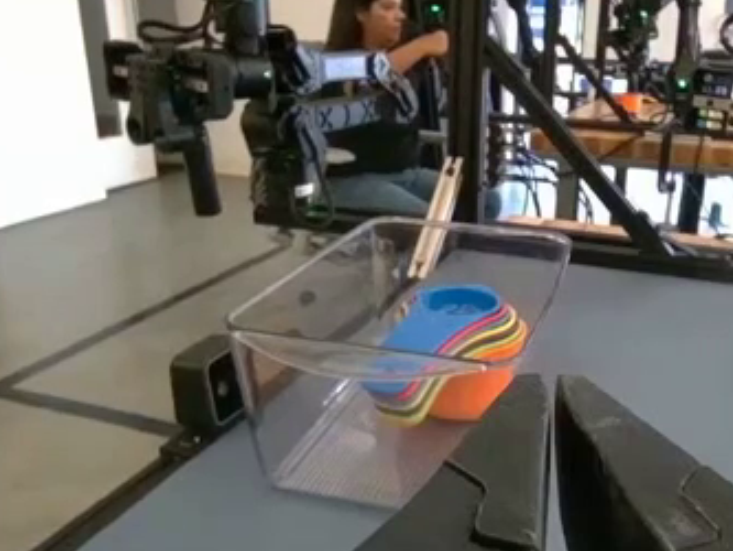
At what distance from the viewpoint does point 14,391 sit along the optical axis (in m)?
2.557

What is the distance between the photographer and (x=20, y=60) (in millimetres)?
4086

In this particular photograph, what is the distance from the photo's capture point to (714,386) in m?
0.503

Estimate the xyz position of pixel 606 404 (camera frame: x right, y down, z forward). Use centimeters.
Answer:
(3.1, 1.7, 8.9)

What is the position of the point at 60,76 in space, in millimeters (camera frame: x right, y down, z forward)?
(-1622, -1077, 4279)

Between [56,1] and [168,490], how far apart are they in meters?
4.333

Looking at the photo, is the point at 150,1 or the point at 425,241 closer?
the point at 425,241

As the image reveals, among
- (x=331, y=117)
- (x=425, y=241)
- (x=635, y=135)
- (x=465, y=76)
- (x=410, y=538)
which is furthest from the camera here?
(x=635, y=135)

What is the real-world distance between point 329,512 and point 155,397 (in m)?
2.191

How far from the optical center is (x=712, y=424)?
0.455 m

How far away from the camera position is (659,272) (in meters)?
0.737

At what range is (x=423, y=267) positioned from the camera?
631 mm

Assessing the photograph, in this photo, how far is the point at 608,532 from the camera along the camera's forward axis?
7.2 centimetres

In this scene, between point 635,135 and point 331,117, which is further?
point 635,135

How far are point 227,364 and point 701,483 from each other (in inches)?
17.63

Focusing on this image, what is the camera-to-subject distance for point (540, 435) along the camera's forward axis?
8.2 centimetres

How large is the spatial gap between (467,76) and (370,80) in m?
0.293

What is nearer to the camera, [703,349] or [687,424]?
[687,424]

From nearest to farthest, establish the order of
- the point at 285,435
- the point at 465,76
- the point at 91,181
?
the point at 285,435 < the point at 465,76 < the point at 91,181

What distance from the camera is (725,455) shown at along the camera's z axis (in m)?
0.422

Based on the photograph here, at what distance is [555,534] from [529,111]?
0.608 metres

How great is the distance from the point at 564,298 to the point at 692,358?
0.496 feet

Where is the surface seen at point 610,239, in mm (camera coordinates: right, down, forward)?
(289, -44, 821)
